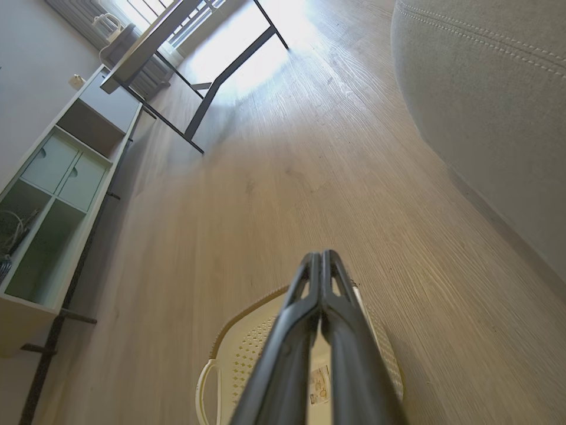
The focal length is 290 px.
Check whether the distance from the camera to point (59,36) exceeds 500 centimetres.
No.
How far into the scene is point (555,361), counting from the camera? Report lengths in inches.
Roughly 12.7 inches.
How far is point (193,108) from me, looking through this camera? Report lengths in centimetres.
Roughly 200.2 centimetres.
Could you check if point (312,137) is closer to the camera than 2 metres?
Yes.
